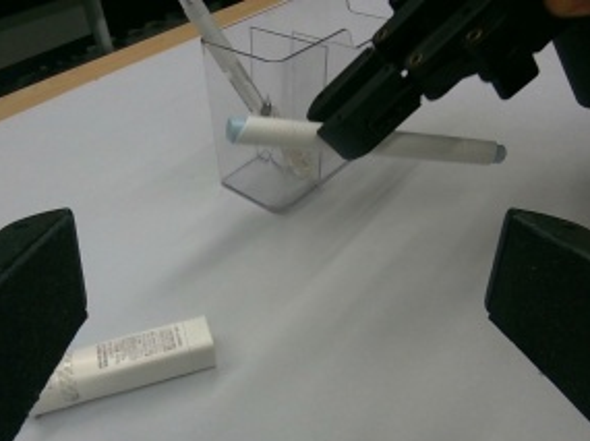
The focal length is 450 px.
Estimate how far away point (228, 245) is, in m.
0.282
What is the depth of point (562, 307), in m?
0.077
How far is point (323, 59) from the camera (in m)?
0.251
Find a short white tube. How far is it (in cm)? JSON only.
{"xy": [129, 363], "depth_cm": 20.1}
